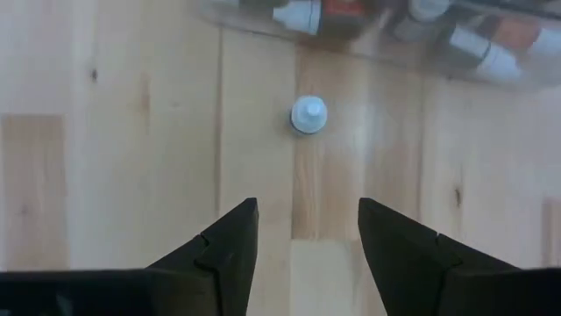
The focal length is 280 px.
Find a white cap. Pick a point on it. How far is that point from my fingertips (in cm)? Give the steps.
Where the fingertips would meet: at (308, 207), depth: about 10.9 cm
White cap: at (308, 113), depth: about 12.7 cm
Ahead = object depth - fingertip depth = 12.7 - 10.9 = 1.8 cm
Right of the fingertips: about 0.2 cm
Down from the fingertips: about -3.9 cm
Straight-line distance = sqrt(ahead^2 + right^2 + down^2) = sqrt(1.8^2 + 0.2^2 + (-3.9)^2) = 4.3 cm
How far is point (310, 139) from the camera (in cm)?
17.3
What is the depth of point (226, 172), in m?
0.173
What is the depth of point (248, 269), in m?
0.088
